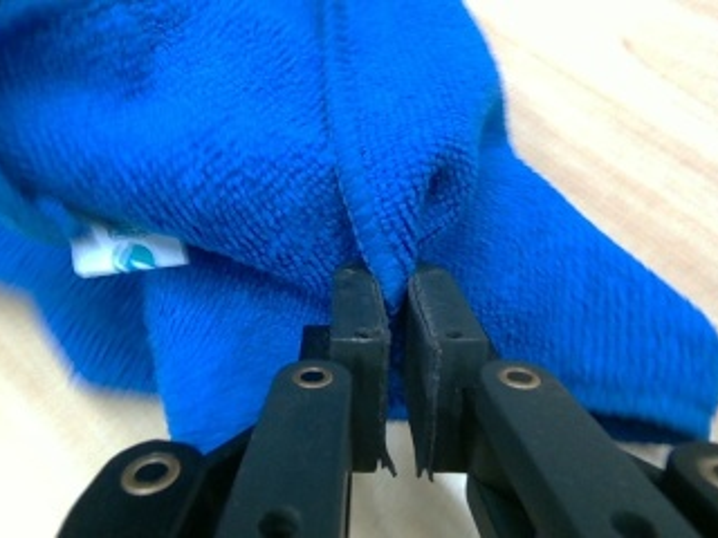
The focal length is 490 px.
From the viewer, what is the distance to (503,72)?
0.525ft

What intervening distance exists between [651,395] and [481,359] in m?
0.043

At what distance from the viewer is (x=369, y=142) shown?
9.9 cm

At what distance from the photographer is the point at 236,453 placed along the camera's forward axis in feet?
0.200

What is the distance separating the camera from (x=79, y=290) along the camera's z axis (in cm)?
11.4

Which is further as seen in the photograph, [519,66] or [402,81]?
[519,66]

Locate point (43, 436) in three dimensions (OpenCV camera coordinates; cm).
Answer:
(-7.6, 4.0, 11.5)

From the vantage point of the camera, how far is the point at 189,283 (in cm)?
11.2

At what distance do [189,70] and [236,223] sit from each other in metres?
0.038

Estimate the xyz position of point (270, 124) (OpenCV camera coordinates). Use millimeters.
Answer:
(-18, -30, 99)

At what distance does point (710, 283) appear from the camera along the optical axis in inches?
4.88

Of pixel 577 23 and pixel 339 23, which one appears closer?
pixel 339 23

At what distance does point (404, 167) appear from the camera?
9.7 cm

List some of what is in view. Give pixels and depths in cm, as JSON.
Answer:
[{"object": "small white label", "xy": [124, 254], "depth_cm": 10.4}, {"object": "cloth", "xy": [243, 144], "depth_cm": 9.5}]

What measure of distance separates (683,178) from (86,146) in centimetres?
15.1

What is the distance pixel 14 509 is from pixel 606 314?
0.137m

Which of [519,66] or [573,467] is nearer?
[573,467]

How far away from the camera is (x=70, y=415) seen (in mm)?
117
